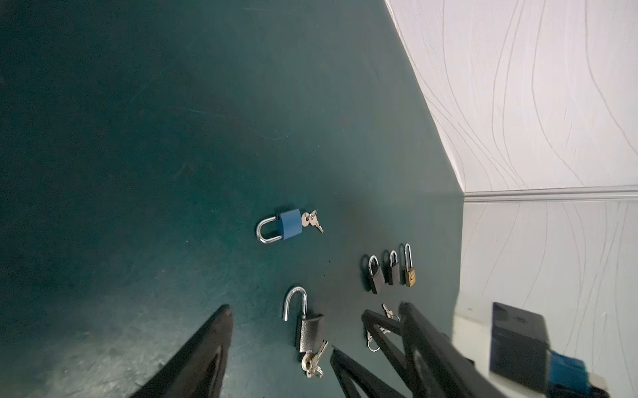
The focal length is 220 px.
If the image were flipped left-to-right, on which side of the black padlock near (x=395, y=277) would the blue padlock near (x=289, y=219) be, right or left?
Right.

Would it be incorrect to say the black padlock near (x=395, y=277) sits farther from the lens than the blue padlock near (x=289, y=219)?
No.

Looking at the front of a transparency of this image, is the blue padlock near (x=289, y=219) on the right or left of the black padlock near (x=395, y=277)?
Left.

If objects in the photo were listed from top to bottom, which of the black padlock near (x=395, y=277) or the key near (x=313, y=214) would come later?
The black padlock.

To get the black padlock near (x=395, y=277) sharp after focusing on the blue padlock near (x=289, y=219), would the focus have to move closer in?
No.

